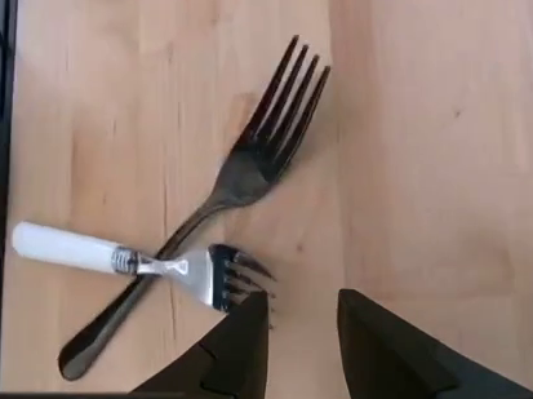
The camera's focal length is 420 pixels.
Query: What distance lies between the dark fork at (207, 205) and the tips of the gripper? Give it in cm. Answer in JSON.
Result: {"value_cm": 6.7}
